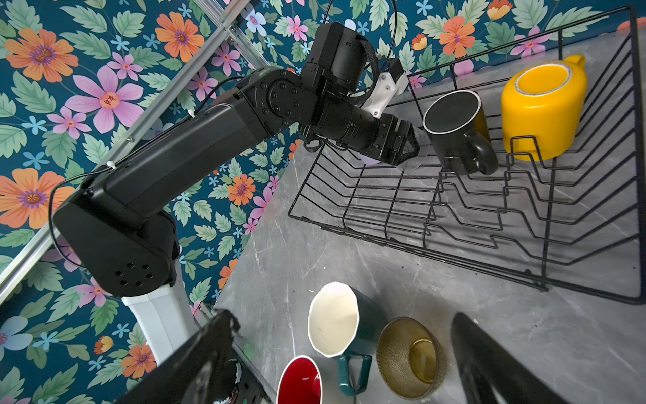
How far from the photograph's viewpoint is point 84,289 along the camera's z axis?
541 millimetres

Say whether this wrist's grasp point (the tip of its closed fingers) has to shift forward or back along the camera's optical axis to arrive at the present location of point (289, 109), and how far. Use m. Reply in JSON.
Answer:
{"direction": "forward", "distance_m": 0.171}

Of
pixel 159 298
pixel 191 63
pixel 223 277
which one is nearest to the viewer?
pixel 159 298

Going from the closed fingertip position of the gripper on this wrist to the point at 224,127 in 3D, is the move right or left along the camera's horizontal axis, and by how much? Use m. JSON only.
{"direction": "left", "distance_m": 0.124}

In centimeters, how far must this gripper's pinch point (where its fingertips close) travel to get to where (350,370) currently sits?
33.5

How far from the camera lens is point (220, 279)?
0.761 m

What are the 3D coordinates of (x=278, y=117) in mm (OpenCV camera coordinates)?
(-70, -86, 266)

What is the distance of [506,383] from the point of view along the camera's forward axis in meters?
0.063

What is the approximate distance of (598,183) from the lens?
28.7cm

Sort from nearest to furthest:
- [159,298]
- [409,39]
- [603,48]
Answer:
[159,298], [603,48], [409,39]

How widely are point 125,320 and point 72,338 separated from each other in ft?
0.291

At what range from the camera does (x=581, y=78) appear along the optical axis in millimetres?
251

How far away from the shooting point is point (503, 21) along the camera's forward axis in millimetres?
446

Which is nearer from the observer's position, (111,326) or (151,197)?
(151,197)

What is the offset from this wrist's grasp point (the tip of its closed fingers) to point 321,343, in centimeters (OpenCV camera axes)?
(-2.1, 13.4, 20.5)

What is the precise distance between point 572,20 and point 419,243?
0.464 meters

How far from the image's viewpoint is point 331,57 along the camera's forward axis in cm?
28.1

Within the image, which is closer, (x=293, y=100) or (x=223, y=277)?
(x=293, y=100)

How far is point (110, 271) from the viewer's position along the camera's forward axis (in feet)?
0.776

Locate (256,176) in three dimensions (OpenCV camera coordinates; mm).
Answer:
(-301, -63, 841)

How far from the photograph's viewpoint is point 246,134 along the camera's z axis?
26.1 cm

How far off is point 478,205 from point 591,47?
32.8cm

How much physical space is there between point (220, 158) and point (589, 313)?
0.436 meters

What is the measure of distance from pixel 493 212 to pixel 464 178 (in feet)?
0.249

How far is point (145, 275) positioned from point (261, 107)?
22.1 centimetres

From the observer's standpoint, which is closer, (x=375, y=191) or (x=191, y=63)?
(x=375, y=191)

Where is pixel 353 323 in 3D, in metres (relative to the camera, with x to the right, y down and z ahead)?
(0.023, 0.183, 0.343)
